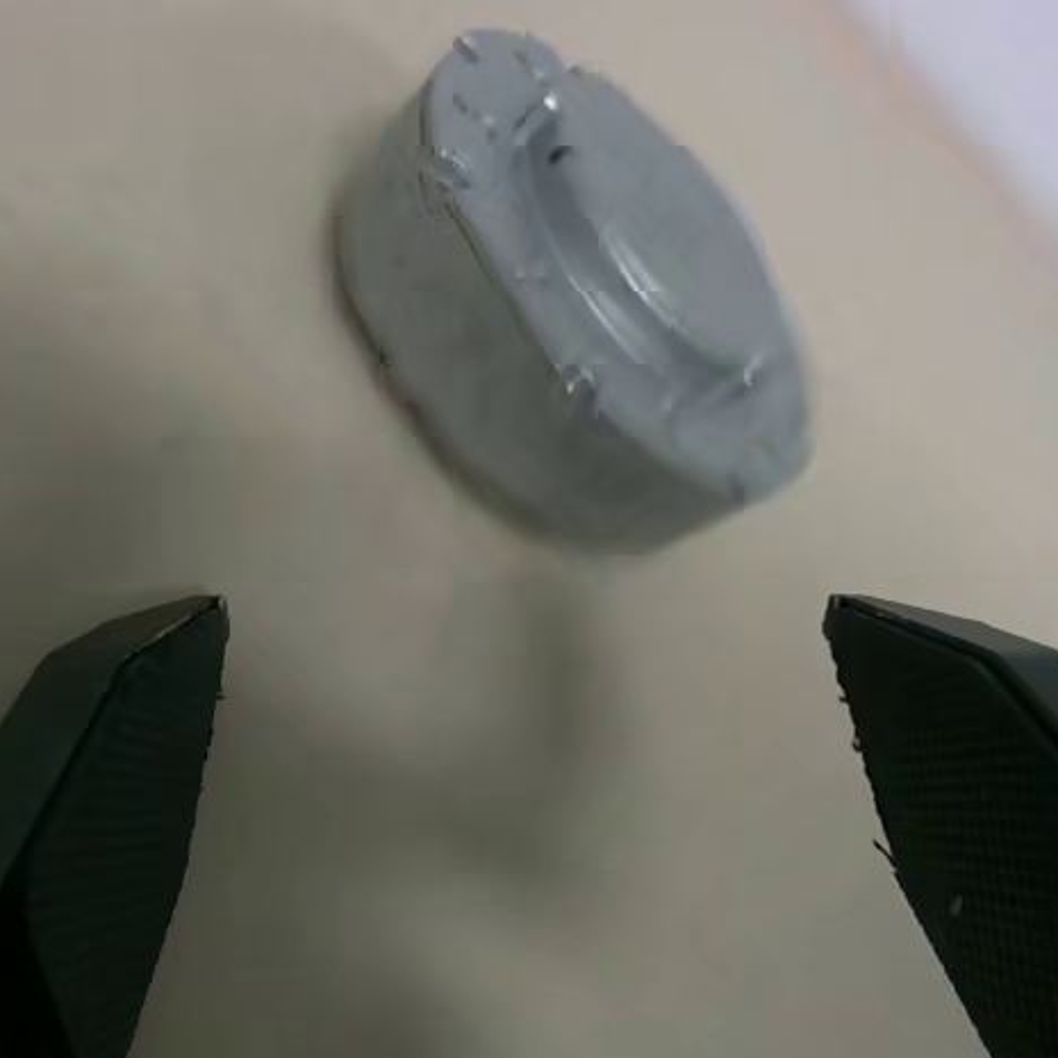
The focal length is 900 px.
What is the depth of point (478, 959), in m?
0.108
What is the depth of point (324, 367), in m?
0.129
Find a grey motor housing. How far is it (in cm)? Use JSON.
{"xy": [560, 290], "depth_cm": 12.4}
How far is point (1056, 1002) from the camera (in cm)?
6.4
